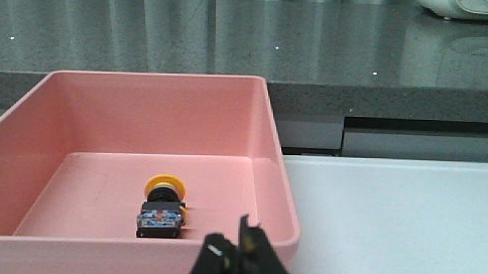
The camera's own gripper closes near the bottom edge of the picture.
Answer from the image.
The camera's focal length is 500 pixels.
1. How long is a straight line from the fingertips to the pink plastic bin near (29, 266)? Tell me briefly.
Estimated at 20.5 centimetres.
